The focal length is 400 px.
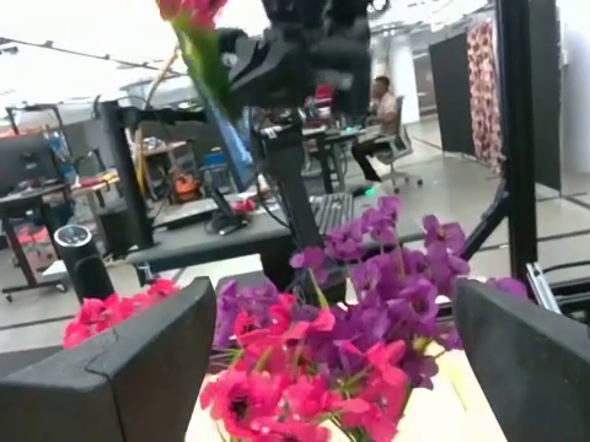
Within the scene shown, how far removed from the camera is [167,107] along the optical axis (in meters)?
1.132

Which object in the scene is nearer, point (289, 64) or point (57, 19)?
point (289, 64)

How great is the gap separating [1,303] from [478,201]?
4661 millimetres

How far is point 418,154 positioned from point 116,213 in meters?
4.090

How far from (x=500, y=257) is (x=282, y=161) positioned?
2488 millimetres

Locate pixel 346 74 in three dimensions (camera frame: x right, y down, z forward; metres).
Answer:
(0.043, -0.123, 0.332)

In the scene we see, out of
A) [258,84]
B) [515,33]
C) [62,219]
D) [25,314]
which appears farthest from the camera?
[62,219]

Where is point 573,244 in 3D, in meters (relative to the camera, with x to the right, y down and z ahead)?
(1.870, 0.161, 2.621)

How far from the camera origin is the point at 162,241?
1.125 meters

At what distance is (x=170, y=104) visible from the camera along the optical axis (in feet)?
3.754

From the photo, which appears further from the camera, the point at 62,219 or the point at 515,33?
the point at 62,219

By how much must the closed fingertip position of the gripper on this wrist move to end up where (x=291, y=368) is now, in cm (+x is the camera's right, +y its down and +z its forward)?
(-1.3, 5.8, 9.9)

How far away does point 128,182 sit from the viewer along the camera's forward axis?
3.452ft

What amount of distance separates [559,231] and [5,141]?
4613 mm

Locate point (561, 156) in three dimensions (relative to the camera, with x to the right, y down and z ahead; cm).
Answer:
(245.3, -59.5, 360.7)

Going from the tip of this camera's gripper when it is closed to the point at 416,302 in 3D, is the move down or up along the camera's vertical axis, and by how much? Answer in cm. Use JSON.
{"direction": "down", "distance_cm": 2.8}

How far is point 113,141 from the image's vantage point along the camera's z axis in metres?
1.029

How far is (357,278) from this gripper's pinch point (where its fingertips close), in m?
0.164

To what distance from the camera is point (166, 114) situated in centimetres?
112.5

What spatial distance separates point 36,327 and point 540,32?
4.859 meters

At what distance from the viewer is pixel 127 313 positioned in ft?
0.999

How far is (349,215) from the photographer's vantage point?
1.224 m

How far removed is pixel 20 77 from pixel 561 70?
564.3cm

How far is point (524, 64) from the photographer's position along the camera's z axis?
573mm

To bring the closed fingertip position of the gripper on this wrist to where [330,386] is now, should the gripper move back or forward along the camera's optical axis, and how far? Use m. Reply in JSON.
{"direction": "forward", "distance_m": 0.094}

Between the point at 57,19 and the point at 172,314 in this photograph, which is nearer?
the point at 172,314

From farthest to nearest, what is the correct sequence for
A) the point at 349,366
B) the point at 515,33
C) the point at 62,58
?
the point at 62,58, the point at 515,33, the point at 349,366
